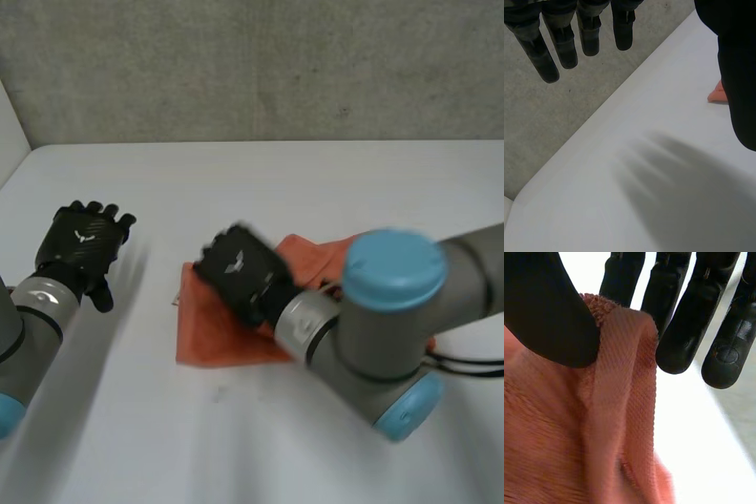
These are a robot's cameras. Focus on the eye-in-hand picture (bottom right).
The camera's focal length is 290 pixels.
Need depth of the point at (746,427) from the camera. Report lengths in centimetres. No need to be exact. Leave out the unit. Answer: 64
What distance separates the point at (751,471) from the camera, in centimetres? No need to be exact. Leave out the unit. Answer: 56
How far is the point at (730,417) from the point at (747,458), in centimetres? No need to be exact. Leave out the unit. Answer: 10
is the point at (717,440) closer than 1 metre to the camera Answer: yes
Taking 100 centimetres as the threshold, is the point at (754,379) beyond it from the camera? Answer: no
